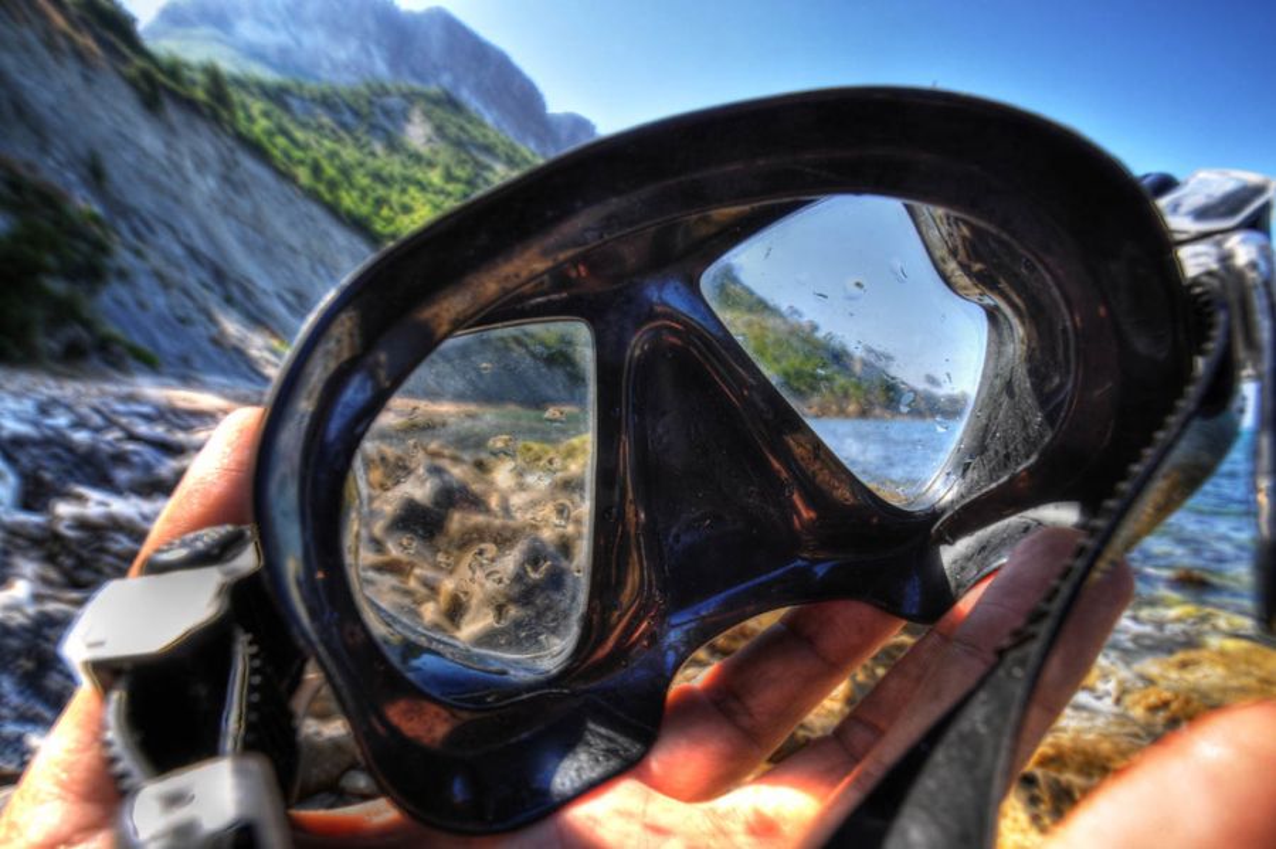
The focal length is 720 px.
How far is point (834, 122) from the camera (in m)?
0.101
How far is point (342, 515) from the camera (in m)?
0.109
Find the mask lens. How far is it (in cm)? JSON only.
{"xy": [479, 502], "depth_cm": 12.7}
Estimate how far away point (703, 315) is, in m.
0.132
